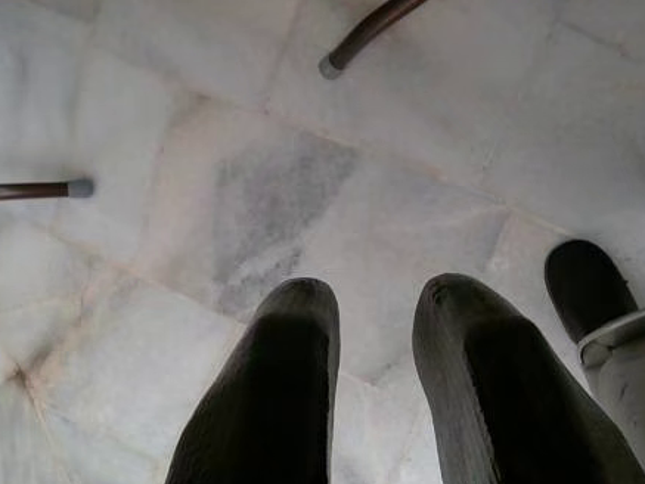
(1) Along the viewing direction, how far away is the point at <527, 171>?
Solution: Approx. 64.0 centimetres
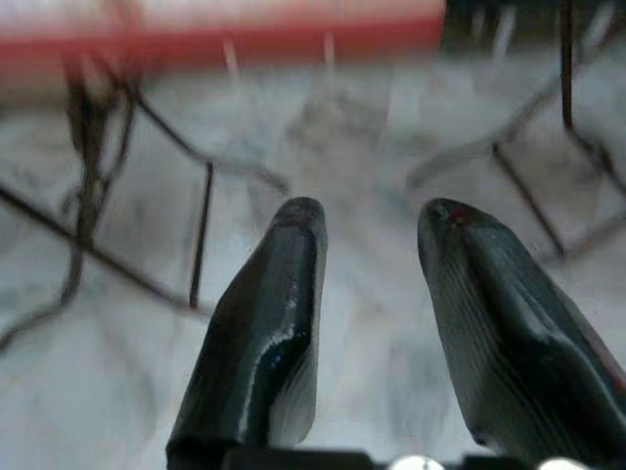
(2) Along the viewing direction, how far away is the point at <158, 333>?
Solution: Approx. 86.0 centimetres
